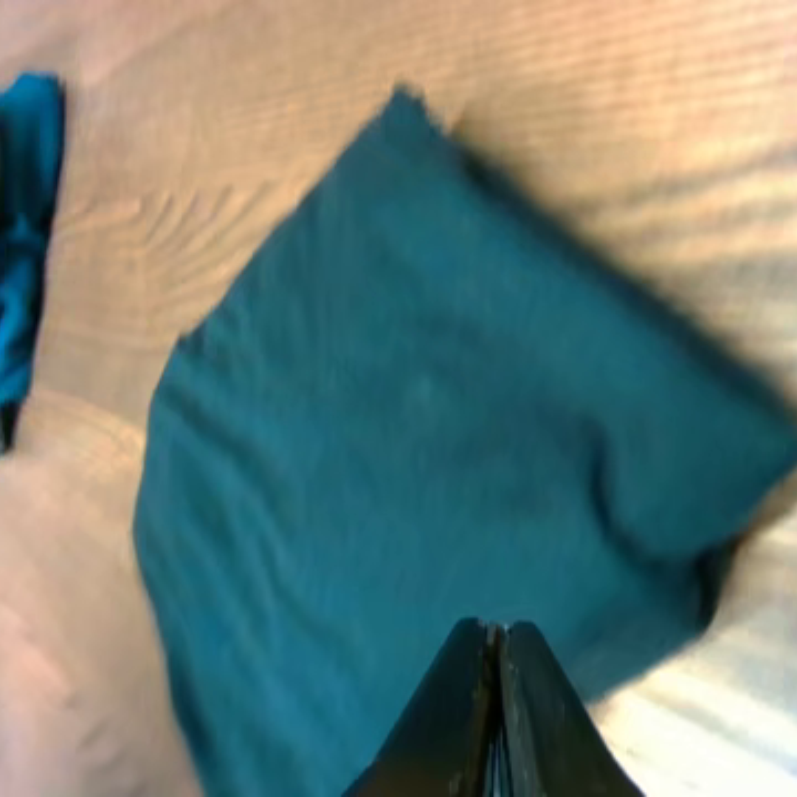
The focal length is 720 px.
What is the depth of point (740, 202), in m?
0.16
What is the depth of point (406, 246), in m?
0.17
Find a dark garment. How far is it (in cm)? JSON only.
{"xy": [25, 109], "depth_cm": 48.5}
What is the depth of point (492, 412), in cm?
15.4
